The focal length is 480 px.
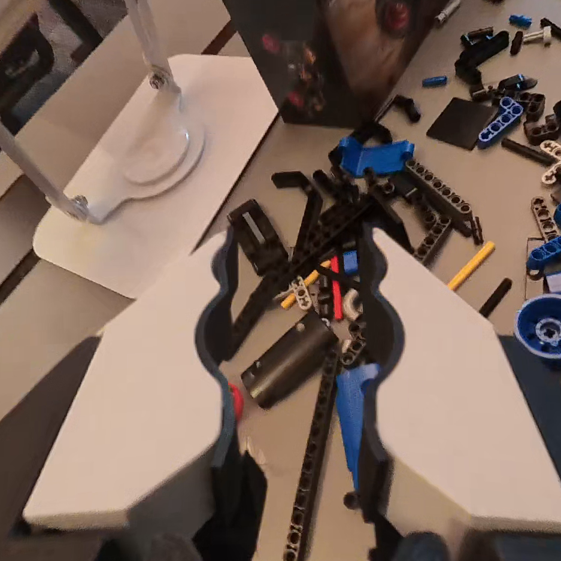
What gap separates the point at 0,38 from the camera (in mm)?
242

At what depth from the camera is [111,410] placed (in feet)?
0.26

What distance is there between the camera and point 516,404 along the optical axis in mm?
77

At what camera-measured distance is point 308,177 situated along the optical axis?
1.086ft

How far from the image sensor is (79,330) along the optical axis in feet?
1.15

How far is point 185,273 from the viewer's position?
11.3 centimetres

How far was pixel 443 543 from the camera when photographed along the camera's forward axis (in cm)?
5.8

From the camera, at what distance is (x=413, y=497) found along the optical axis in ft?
0.22

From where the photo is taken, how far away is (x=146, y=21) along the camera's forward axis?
1.202ft
